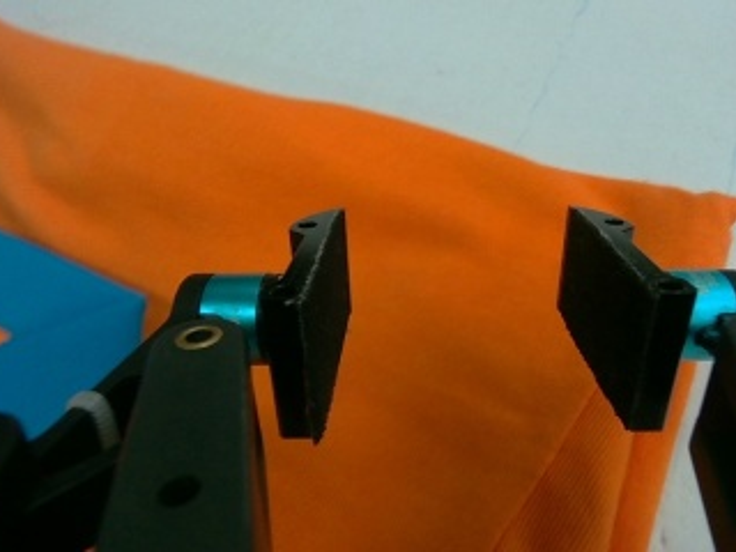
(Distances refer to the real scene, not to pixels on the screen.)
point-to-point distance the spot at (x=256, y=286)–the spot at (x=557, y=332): 89 mm
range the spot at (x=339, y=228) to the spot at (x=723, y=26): 198 mm
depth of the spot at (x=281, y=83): 225 mm
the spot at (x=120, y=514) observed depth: 49 mm
